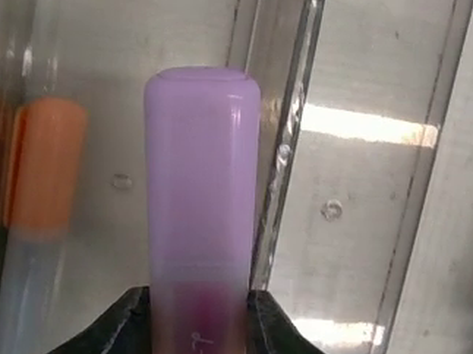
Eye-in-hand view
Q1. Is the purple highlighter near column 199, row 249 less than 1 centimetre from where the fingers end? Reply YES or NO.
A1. NO.

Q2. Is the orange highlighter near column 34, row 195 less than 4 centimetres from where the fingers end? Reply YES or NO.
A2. NO.

